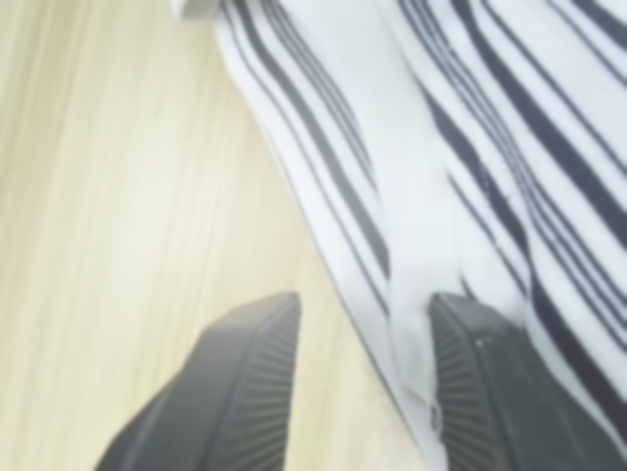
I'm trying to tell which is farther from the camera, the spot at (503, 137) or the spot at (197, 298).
the spot at (197, 298)
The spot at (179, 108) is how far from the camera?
around 18.3 cm
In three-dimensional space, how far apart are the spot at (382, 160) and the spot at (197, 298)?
around 8.8 cm
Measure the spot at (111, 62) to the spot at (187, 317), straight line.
around 12.0 cm
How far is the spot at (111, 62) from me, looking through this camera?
around 21.4 cm
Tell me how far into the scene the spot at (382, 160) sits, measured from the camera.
around 10.8 cm
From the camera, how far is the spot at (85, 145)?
around 21.5 cm
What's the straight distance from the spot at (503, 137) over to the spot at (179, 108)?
around 13.0 cm
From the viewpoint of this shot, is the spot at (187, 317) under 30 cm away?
yes
